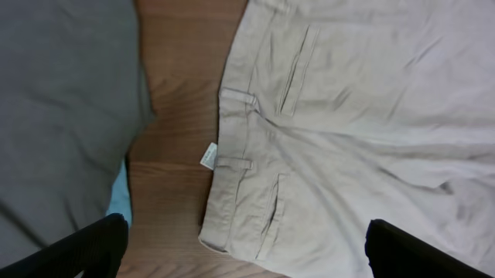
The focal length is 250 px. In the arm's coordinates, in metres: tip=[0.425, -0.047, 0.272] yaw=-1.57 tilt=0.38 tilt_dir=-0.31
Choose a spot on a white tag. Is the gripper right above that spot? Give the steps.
White tag: at (206, 161)
Where the gripper would land: (224, 143)
Error right in the picture: about -0.027 m
Error up in the picture: about -0.027 m
Picture right, in the arm's axes = (cos(yaw), sin(yaw)) = (cos(-1.57), sin(-1.57)) = (0.001, -1.000)
Picture up, in the arm's axes = (-sin(yaw), cos(yaw)) = (1.000, 0.001)
Move = error right * picture right + error up * picture up = -0.027 * (0.001, -1.000) + (-0.027) * (1.000, 0.001) = (-0.027, 0.027) m
Target = tip + move = (0.425, -0.047) + (-0.027, 0.027) = (0.398, -0.020) m
Distance to move = sqrt((-0.027)^2 + 0.027^2) = 0.038 m
Lined up (within 0.02 m)? 0.038 >= 0.02, so no
